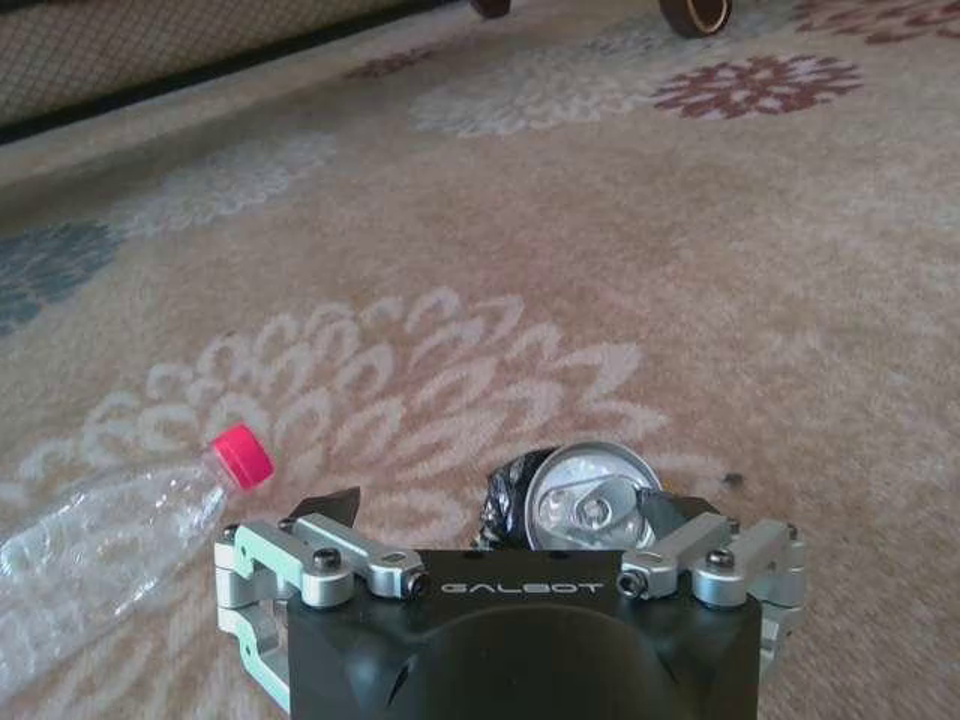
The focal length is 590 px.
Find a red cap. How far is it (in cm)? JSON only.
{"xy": [242, 456], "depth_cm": 28.4}
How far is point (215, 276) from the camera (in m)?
0.550
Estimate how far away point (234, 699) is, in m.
0.231
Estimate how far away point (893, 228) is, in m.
0.380
